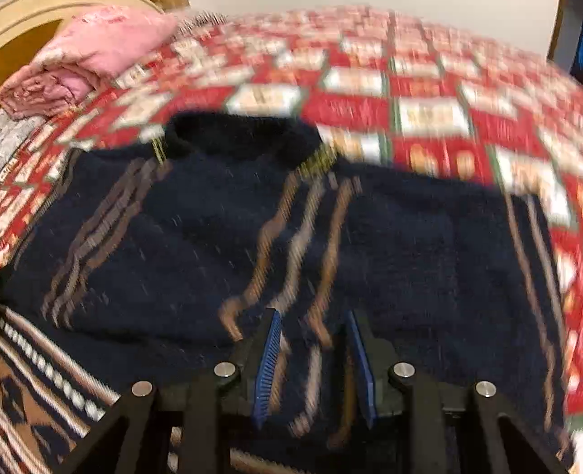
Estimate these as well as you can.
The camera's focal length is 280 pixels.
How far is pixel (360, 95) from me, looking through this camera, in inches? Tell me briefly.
Pixel (360, 95) is at a depth of 11.8 in.
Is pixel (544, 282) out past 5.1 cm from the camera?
Yes.
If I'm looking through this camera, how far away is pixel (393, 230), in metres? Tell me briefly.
Seen from the camera, pixel (393, 230) lies at a depth of 0.151 m.
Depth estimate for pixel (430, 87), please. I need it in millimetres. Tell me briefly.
Seen from the camera, pixel (430, 87) lies at a depth of 302 mm.
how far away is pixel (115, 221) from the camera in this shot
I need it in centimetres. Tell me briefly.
Pixel (115, 221) is at a depth of 17.7 cm.
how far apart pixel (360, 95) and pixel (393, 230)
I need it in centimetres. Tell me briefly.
Pixel (360, 95) and pixel (393, 230) sit about 22.6 cm from each other.
